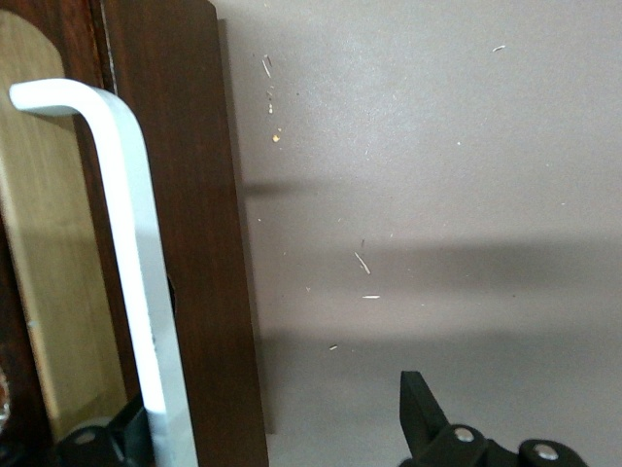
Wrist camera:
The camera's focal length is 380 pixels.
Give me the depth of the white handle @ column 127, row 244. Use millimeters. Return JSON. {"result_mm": 110}
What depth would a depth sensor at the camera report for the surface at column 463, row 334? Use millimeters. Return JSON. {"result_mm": 245}
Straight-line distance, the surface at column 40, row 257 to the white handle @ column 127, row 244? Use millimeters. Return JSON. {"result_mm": 31}
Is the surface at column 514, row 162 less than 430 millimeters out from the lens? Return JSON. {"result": true}
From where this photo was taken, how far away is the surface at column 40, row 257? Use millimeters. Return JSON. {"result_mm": 115}
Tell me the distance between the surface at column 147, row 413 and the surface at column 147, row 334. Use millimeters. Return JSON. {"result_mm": 29}
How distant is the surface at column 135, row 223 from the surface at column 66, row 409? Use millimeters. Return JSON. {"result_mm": 66}
